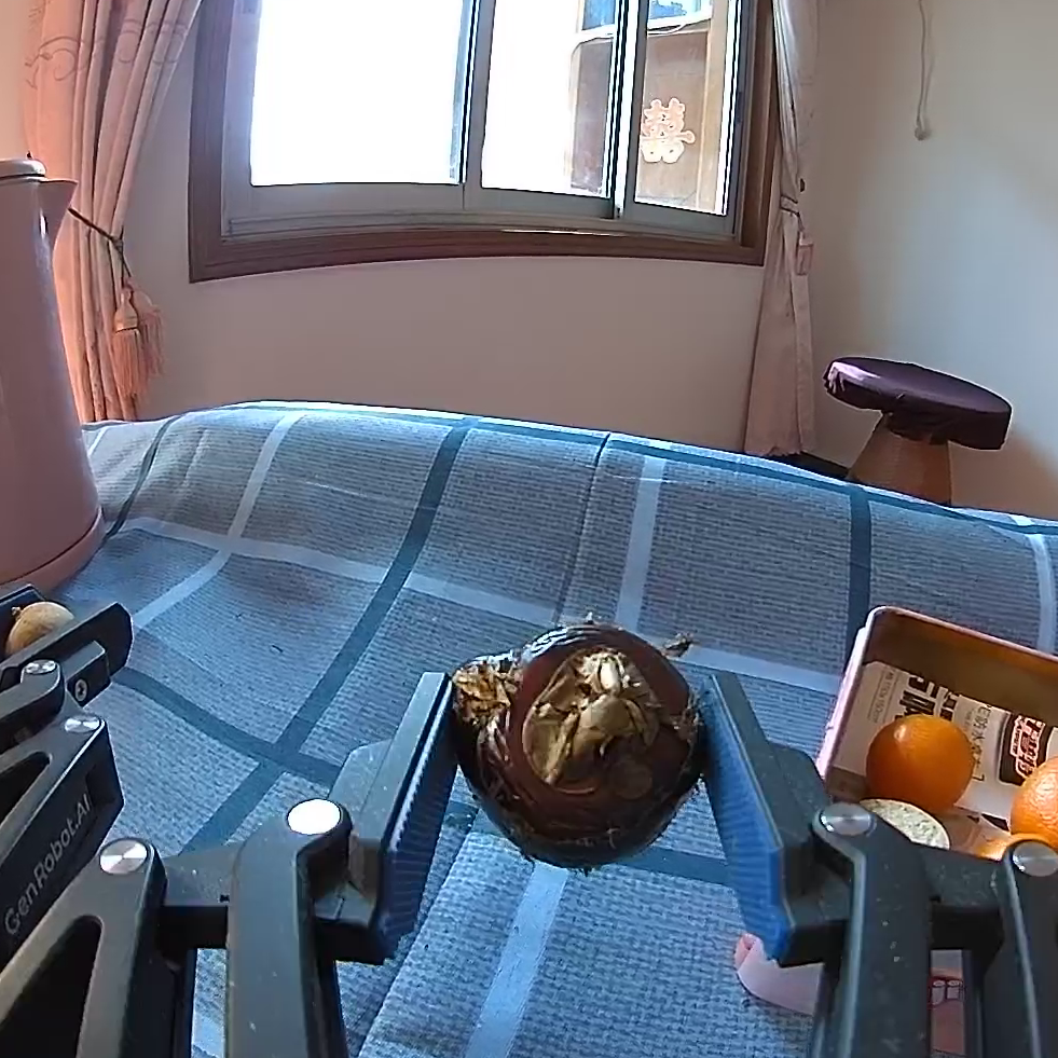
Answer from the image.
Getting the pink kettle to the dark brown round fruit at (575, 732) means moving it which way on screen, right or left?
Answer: right
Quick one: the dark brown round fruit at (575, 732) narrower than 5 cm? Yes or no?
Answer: yes
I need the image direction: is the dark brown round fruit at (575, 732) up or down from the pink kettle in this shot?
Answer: down
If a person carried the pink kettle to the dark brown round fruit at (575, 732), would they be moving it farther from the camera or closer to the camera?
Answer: closer
